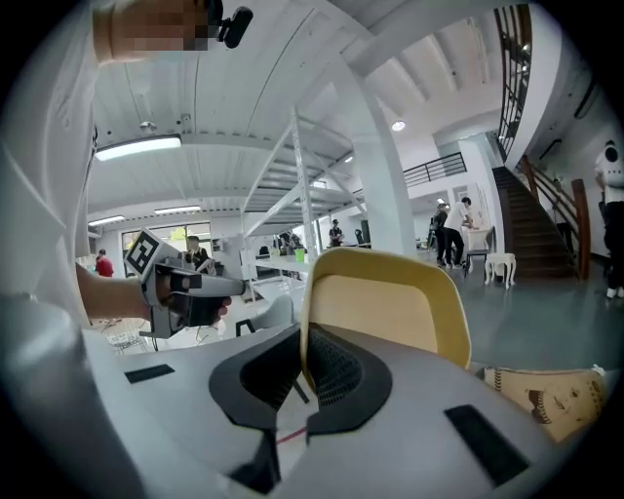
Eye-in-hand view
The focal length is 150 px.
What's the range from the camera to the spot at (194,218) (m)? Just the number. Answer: 4.09
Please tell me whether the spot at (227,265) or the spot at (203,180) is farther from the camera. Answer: spot at (227,265)
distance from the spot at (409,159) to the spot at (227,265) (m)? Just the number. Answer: 7.50
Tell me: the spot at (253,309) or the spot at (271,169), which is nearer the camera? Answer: spot at (271,169)
